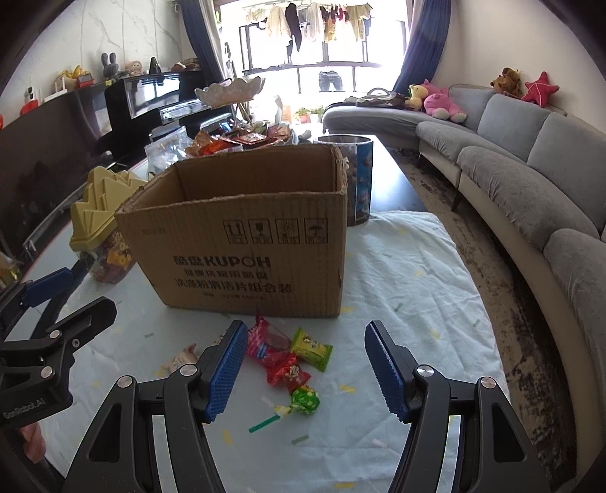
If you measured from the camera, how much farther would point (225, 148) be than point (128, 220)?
297 millimetres

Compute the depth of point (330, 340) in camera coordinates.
233 millimetres

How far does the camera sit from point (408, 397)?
64 millimetres

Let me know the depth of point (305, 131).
838 millimetres

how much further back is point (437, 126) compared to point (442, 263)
895 millimetres

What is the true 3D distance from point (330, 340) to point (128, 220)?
240 millimetres

